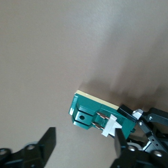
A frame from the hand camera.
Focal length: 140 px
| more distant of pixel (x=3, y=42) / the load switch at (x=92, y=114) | pixel (x=3, y=42) |
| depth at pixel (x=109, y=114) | 9.1 inches |
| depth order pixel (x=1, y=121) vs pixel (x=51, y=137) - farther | pixel (x=1, y=121) |
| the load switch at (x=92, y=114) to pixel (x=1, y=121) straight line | 9.8 inches |
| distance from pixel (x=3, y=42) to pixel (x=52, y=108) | 6.4 inches |
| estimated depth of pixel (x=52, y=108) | 11.6 inches |
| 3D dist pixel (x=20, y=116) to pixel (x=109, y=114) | 8.4 inches |
